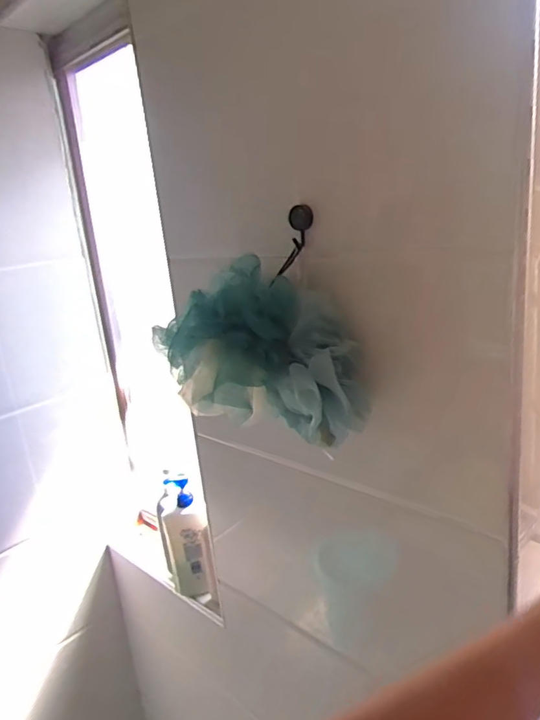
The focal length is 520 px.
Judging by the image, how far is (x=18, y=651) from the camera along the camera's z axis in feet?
3.88

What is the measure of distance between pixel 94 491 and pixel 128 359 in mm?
330

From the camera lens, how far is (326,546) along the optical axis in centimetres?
199.8

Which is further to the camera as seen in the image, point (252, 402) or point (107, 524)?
point (107, 524)

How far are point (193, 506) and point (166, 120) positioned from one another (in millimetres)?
713

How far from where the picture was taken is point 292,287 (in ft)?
1.99

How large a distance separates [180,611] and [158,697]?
241 millimetres

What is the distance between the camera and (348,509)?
1977 millimetres

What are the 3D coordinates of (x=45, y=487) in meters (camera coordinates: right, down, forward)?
(-0.492, 0.279, 1.137)

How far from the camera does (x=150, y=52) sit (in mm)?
776

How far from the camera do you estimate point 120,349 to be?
4.229ft

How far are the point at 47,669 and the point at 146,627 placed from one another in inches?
9.57

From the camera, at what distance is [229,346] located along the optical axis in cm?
58.0

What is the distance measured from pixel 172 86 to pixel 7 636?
118.7 centimetres

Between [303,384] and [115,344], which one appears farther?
[115,344]

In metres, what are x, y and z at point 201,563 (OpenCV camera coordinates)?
(-0.143, 0.421, 1.074)

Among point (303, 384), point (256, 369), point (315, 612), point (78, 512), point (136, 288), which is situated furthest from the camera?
point (315, 612)

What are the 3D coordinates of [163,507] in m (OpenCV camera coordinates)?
(-0.225, 0.311, 1.097)

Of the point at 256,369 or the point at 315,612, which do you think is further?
the point at 315,612

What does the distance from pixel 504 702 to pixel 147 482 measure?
1345 mm

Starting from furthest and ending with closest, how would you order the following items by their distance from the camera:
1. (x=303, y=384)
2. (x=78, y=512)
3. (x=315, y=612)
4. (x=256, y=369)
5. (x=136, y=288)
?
(x=315, y=612) > (x=136, y=288) > (x=78, y=512) > (x=256, y=369) > (x=303, y=384)

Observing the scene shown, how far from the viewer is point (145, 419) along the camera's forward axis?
1396mm

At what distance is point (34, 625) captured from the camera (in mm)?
1210
